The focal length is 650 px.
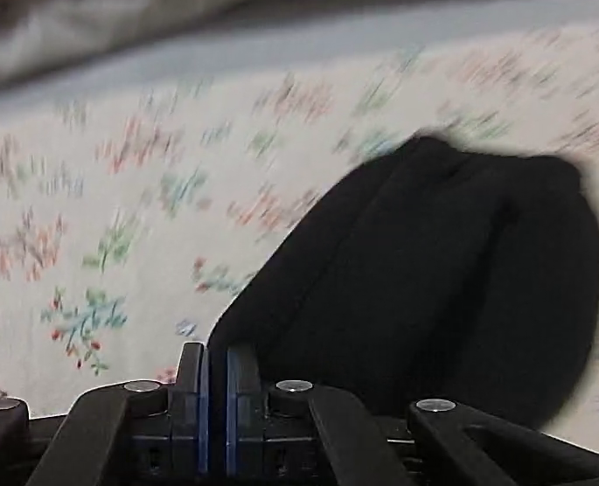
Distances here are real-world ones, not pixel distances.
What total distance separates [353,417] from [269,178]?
0.988 ft

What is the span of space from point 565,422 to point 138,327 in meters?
0.214

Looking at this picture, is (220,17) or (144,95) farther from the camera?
(220,17)

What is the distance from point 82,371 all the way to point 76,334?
0.022 meters

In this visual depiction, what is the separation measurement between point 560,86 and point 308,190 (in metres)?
0.217

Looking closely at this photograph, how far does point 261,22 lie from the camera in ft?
1.639

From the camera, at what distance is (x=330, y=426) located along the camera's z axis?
0.289ft

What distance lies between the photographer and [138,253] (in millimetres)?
344

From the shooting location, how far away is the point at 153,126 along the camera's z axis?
41.4 centimetres

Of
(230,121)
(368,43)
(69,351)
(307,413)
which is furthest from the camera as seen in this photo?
(368,43)

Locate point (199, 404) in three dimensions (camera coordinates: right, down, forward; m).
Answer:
(-0.016, 0.027, 0.103)

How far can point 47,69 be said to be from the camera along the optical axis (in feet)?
1.498

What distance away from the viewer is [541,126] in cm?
41.5

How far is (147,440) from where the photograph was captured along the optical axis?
90 mm

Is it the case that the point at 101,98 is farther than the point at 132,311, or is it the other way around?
the point at 101,98

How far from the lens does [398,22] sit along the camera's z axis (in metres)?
0.502

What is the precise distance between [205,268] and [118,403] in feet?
0.821

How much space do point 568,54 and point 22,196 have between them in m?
0.418

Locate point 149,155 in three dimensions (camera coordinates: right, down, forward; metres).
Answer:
(-0.095, -0.056, 0.397)

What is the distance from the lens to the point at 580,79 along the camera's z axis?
0.446 meters

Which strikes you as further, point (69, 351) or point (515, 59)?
point (515, 59)

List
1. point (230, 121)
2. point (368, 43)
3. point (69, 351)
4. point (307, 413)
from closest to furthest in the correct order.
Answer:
point (307, 413) < point (69, 351) < point (230, 121) < point (368, 43)

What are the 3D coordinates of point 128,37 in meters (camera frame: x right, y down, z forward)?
(-0.130, -0.159, 0.465)
